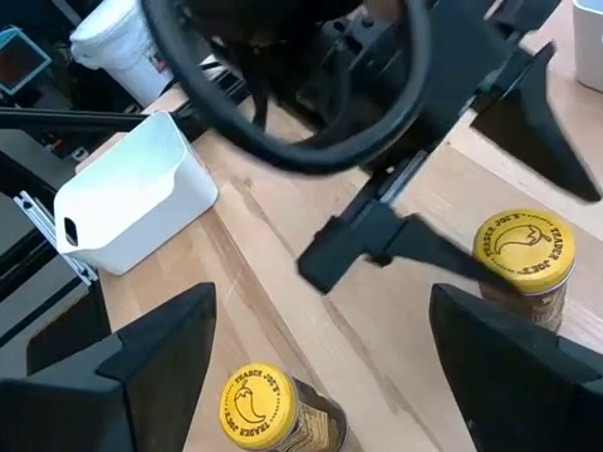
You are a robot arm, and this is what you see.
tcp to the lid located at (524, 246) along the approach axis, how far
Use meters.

0.104 m

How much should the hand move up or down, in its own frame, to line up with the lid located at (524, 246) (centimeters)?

3.0 cm down

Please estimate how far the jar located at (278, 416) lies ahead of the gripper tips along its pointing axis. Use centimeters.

8.3 cm

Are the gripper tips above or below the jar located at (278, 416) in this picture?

Above

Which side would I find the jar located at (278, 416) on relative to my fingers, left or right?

Left

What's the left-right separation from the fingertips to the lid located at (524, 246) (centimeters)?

11.9 cm right

